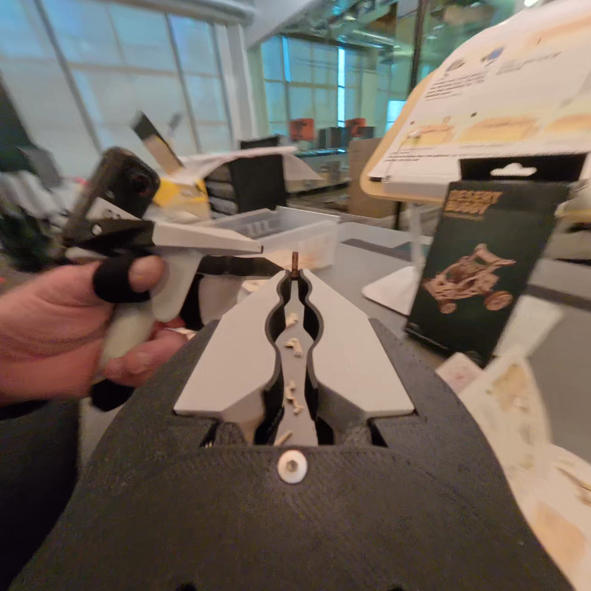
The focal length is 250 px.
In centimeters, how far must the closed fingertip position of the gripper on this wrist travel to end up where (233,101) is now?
560.9

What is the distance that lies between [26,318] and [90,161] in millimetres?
5004

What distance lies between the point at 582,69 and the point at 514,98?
0.053m

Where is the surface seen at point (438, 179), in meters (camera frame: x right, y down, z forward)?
(0.168, -0.136, 0.291)

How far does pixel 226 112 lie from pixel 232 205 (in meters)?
5.097

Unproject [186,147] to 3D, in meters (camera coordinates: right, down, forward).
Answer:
(-1.952, -2.648, 4.448)

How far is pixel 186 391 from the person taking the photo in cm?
6.8

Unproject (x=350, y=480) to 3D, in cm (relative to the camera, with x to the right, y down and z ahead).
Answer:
(1.1, 3.5, 4.8)

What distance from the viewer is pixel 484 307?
9.72 inches

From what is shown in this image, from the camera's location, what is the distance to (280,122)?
4.908 metres

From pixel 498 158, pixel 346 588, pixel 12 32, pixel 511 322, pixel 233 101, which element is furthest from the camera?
pixel 233 101

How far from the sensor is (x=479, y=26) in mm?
3516

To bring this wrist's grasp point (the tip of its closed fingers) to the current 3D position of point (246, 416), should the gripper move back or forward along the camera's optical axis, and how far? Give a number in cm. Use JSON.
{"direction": "back", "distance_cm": 8.5}

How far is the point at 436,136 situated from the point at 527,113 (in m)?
0.094

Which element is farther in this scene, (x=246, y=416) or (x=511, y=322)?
(x=511, y=322)

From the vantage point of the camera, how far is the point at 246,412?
67 mm

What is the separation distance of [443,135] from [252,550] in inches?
17.47

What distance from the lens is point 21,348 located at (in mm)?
153

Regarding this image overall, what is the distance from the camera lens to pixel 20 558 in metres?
0.167

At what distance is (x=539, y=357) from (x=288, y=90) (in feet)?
19.701

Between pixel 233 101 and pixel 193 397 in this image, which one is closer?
pixel 193 397

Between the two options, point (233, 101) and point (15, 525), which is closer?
point (15, 525)

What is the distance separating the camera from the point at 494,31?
1.157ft

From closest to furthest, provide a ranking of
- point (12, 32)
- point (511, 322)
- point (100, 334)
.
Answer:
point (100, 334)
point (511, 322)
point (12, 32)

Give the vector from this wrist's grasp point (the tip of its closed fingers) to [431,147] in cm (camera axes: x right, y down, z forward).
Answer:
(18.5, -18.7, 18.7)

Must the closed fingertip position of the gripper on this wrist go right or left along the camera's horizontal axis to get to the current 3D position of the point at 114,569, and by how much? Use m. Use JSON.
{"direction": "left", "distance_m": 0.028}

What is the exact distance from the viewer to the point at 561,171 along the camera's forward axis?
20.4cm
